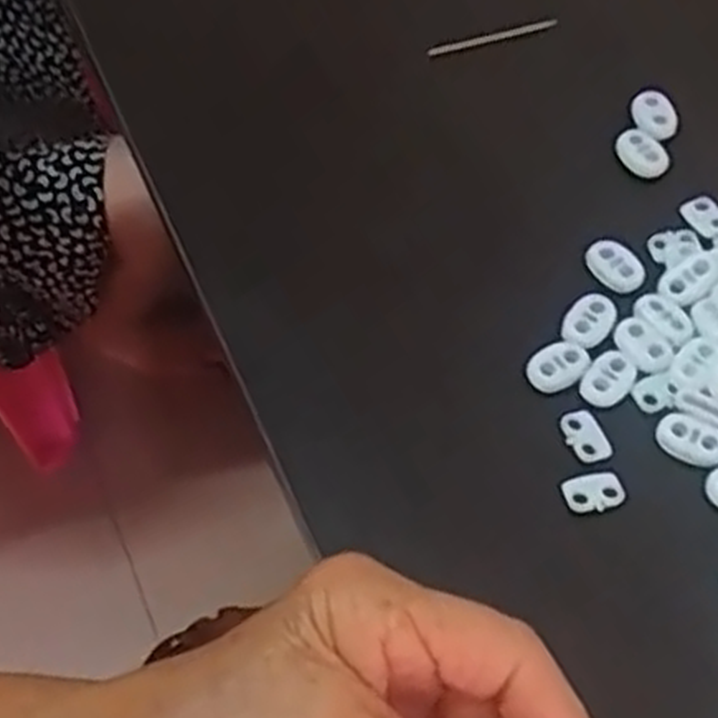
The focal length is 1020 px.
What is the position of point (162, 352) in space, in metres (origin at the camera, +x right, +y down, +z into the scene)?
(-0.233, -0.007, 1.194)

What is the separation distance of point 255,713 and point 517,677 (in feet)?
0.205

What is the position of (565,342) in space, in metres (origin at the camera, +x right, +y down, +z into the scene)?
(0.072, -0.005, 0.366)

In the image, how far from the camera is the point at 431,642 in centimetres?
24.1

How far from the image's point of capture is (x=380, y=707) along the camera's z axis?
24.0 cm

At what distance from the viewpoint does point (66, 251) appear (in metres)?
0.869

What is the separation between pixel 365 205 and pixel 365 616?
0.776m

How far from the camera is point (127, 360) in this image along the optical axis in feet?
3.923

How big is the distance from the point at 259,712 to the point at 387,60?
677mm

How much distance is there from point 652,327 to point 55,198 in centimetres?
61.1

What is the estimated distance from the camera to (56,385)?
3.520ft

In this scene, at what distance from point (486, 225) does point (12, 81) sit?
1.668 ft

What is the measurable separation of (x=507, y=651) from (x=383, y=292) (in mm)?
777

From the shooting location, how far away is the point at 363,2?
786 mm

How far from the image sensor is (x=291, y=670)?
0.770 feet

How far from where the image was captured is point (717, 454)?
1.140 feet

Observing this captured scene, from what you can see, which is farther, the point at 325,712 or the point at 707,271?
the point at 707,271

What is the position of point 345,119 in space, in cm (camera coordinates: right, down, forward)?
(-1.3, -20.9, 91.2)

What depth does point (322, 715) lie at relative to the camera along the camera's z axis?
0.228 meters
